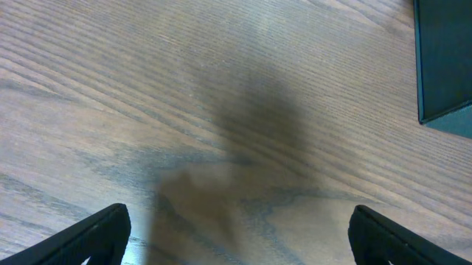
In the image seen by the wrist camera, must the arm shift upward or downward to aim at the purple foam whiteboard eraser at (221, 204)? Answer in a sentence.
I'd need a view that shows the purple foam whiteboard eraser, and this one doesn't.
Need to align with the box at (445, 66): what's my horizontal and vertical correction? Tell me briefly.
Slide 185 mm right and 33 mm up.
